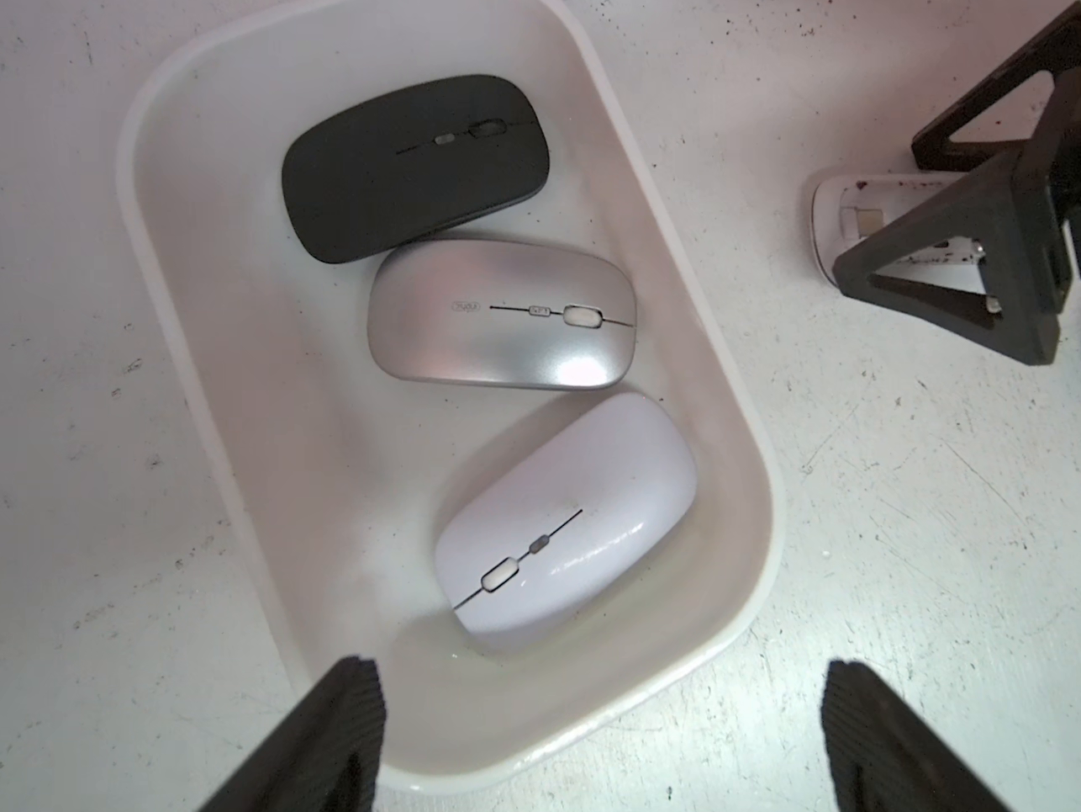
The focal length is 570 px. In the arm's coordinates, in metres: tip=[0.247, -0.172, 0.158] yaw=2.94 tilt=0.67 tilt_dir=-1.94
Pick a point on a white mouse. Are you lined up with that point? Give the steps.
White mouse: pixel (565, 522)
Spot straight below the gripper: (582, 580)
Gap right in the picture ≈ -0.006 m
Gap up in the picture ≈ 0.020 m
Picture right, in the arm's axes = (cos(yaw), sin(yaw)) = (cos(2.94), sin(2.94)) = (-0.980, 0.200)
Picture up, in the arm's axes = (-sin(yaw), cos(yaw)) = (-0.200, -0.980)
Move = gap right * picture right + gap up * picture up = -0.006 * (-0.980, 0.200) + 0.020 * (-0.200, -0.980) = (0.002, -0.021) m
New position = tip + move = (0.247, -0.172) + (0.002, -0.021) = (0.249, -0.193) m
Distance to move = sqrt(0.002^2 + (-0.021)^2) = 0.021 m
Lined up (within 0.02 m)? 0.021 >= 0.02, so no
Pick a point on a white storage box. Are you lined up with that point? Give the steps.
White storage box: pixel (352, 455)
Spot straight below the gripper: (582, 580)
Gap right in the picture ≈ -0.095 m
Gap up in the picture ≈ 0.046 m
Picture right, in the arm's axes = (cos(yaw), sin(yaw)) = (cos(2.94), sin(2.94)) = (-0.980, 0.200)
Picture up, in the arm's axes = (-sin(yaw), cos(yaw)) = (-0.200, -0.980)
Move = gap right * picture right + gap up * picture up = -0.095 * (-0.980, 0.200) + 0.046 * (-0.200, -0.980) = (0.084, -0.064) m
New position = tip + move = (0.247, -0.172) + (0.084, -0.064) = (0.331, -0.236) m
Distance to move = sqrt(0.084^2 + (-0.064)^2) = 0.106 m
Lined up (within 0.02 m)? 0.106 >= 0.02, so no
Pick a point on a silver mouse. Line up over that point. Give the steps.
Silver mouse: pixel (487, 311)
Spot straight below the gripper: (582, 580)
Gap right in the picture ≈ -0.038 m
Gap up in the picture ≈ 0.098 m
Picture right, in the arm's axes = (cos(yaw), sin(yaw)) = (cos(2.94), sin(2.94)) = (-0.980, 0.200)
Picture up, in the arm's axes = (-sin(yaw), cos(yaw)) = (-0.200, -0.980)
Move = gap right * picture right + gap up * picture up = -0.038 * (-0.980, 0.200) + 0.098 * (-0.200, -0.980) = (0.018, -0.104) m
New position = tip + move = (0.247, -0.172) + (0.018, -0.104) = (0.265, -0.276) m
Distance to move = sqrt(0.018^2 + (-0.104)^2) = 0.106 m
Already lined up (within 0.02 m)? 0.106 >= 0.02, so no
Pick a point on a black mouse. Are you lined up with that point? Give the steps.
Black mouse: pixel (436, 154)
Spot straight below the gripper: (582, 580)
Gap right in the picture ≈ -0.062 m
Gap up in the picture ≈ 0.162 m
Picture right, in the arm's axes = (cos(yaw), sin(yaw)) = (cos(2.94), sin(2.94)) = (-0.980, 0.200)
Picture up, in the arm's axes = (-sin(yaw), cos(yaw)) = (-0.200, -0.980)
Move = gap right * picture right + gap up * picture up = -0.062 * (-0.980, 0.200) + 0.162 * (-0.200, -0.980) = (0.028, -0.171) m
New position = tip + move = (0.247, -0.172) + (0.028, -0.171) = (0.275, -0.343) m
Distance to move = sqrt(0.028^2 + (-0.171)^2) = 0.173 m
Lined up (within 0.02 m)? 0.173 >= 0.02, so no
